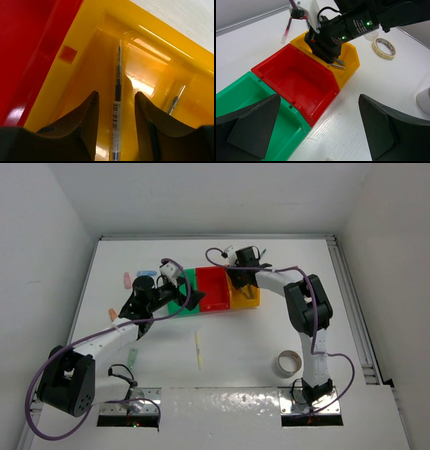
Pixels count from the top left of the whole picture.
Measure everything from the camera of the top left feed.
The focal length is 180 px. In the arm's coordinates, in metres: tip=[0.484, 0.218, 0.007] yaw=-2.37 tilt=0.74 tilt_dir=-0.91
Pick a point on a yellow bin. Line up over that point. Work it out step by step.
Yellow bin: pixel (163, 43)
Going straight down, the gripper lands at: (116, 93)
Error right in the picture ≈ 0.020 m
Error up in the picture ≈ 0.042 m
Picture right, in the arm's axes = (cos(yaw), sin(yaw)) = (cos(-2.37), sin(-2.37)) = (-0.717, -0.697)
Picture up, in the arm's axes = (-sin(yaw), cos(yaw)) = (0.697, -0.717)
Move = error right × picture right + error up × picture up = 0.020 × (-0.717, -0.697) + 0.042 × (0.697, -0.717) = (0.015, -0.044) m
New position = tip + move = (0.484, 0.218) + (0.015, -0.044) = (0.499, 0.174) m
Length of the move = √(0.015² + (-0.044)²) = 0.046 m
Lined up before the move (within 0.02 m)? 0.046 ≥ 0.02, so no
